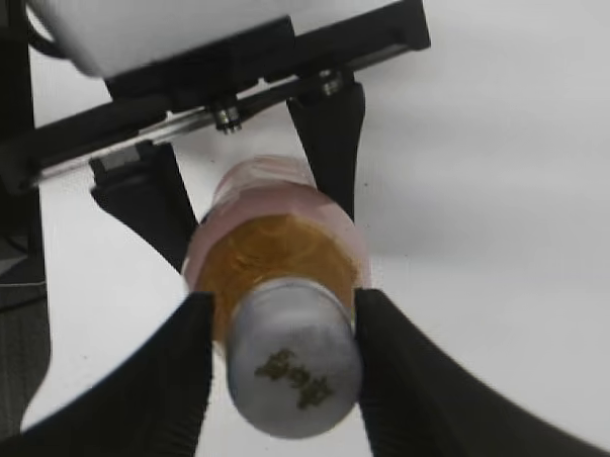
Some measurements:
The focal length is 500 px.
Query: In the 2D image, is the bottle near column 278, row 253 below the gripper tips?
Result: no
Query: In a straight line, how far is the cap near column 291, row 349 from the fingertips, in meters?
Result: 0.025 m
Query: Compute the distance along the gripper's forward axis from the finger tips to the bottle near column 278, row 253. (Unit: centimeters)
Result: 1.6 cm
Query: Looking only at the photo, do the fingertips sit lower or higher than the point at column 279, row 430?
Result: higher
